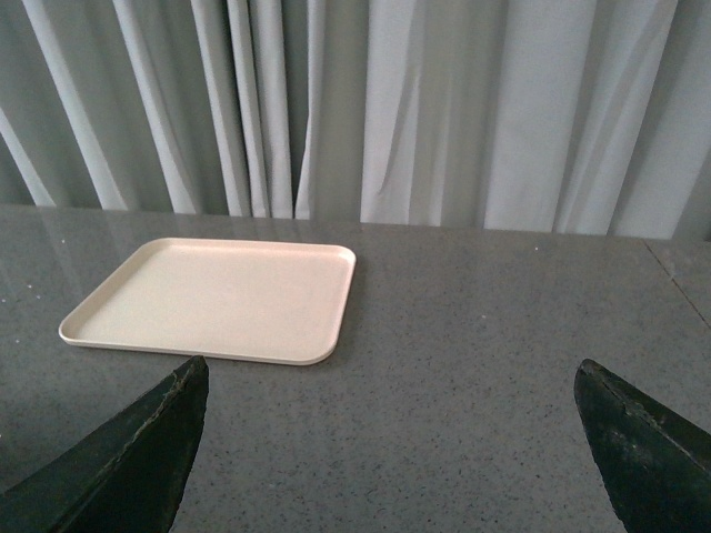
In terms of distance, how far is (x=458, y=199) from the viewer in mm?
675

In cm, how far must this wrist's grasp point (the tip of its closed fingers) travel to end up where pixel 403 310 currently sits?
41.5

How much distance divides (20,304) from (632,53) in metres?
0.776

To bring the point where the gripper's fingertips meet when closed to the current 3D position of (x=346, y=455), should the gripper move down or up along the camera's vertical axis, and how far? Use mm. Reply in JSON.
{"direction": "down", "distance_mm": 124}

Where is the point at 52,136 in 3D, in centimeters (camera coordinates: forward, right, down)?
(74.0, -51.2, -23.0)

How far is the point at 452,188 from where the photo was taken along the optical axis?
0.660m

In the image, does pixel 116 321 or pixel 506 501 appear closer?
pixel 506 501

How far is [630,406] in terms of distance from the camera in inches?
3.21

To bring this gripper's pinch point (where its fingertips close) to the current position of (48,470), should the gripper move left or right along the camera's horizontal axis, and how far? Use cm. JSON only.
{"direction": "left", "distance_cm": 5.3}

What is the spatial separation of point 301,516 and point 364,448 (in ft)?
0.238

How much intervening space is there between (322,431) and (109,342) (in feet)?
0.840

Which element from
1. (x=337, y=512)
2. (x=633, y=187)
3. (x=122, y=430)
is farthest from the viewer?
(x=633, y=187)

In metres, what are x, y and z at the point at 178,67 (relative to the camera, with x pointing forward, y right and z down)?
(0.642, -0.260, -0.300)

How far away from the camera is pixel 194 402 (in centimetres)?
9.0

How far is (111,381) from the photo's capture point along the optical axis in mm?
425

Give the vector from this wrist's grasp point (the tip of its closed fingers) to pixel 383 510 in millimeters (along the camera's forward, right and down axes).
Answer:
(213, 12, 148)

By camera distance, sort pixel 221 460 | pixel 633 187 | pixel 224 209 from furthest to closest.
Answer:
pixel 224 209
pixel 633 187
pixel 221 460

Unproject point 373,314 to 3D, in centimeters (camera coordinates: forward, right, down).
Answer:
(50.6, 2.0, 4.9)

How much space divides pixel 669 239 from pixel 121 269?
2.523 feet

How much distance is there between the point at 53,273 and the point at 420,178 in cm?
52.4

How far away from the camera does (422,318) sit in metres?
0.499

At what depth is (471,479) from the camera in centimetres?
33.4

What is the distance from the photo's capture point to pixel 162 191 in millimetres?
770

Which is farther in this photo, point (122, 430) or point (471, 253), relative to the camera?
point (471, 253)

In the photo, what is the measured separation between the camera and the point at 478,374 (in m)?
0.425

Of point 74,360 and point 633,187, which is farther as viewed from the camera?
point 633,187

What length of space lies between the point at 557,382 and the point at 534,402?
0.038 metres
